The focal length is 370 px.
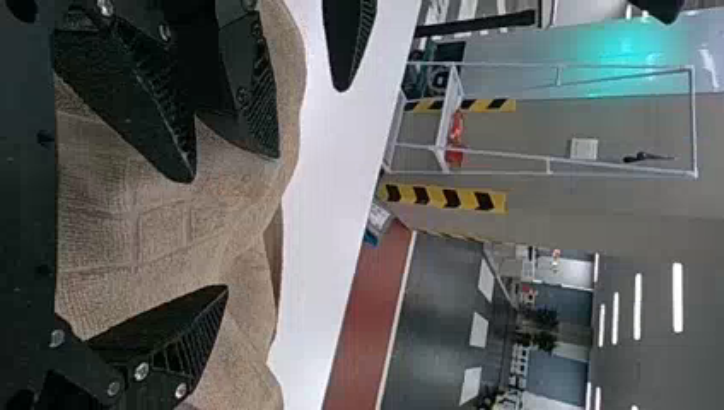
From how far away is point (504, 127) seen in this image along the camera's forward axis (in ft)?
7.262

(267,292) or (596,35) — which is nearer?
(267,292)

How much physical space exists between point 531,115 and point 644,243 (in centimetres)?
95.9

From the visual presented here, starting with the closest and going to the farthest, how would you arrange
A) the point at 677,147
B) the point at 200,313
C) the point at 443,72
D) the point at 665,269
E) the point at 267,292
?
the point at 200,313 < the point at 267,292 < the point at 677,147 < the point at 443,72 < the point at 665,269

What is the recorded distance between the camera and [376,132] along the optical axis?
564mm

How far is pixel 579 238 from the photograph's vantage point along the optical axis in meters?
2.237

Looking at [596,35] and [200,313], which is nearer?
[200,313]

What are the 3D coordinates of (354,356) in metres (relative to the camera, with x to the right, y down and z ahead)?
(-0.096, 1.099, 2.661)

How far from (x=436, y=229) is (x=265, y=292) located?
254.0 cm

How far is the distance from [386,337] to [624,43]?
2.545 m

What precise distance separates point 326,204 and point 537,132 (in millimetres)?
1992

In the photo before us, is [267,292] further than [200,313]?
Yes

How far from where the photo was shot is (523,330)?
41.393ft

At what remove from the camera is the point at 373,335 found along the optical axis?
2839mm

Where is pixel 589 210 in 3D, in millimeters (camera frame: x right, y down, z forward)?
(1123, 38, 1861)

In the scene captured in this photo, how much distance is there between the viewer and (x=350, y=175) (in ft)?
1.672

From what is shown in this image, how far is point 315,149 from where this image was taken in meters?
0.434

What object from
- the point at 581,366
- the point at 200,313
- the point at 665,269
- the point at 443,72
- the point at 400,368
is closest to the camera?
the point at 200,313

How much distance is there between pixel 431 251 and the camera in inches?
148.98

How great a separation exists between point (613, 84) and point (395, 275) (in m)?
1.948

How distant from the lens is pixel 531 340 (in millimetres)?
12427

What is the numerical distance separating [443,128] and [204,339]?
196.7 cm

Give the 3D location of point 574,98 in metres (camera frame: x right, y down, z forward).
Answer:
(1.191, -0.606, 2.119)
